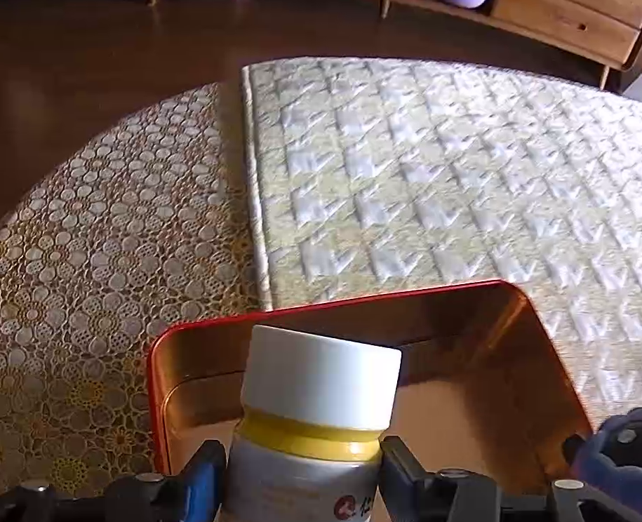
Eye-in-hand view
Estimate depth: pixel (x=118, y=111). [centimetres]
119.8 cm.
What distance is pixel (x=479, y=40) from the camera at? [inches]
64.0 in.
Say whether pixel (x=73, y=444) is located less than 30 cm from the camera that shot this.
Yes.
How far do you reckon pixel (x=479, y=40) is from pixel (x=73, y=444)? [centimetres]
176.3 cm.
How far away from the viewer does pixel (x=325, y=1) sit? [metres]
1.708 m.
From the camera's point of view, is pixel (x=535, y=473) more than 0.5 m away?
No.
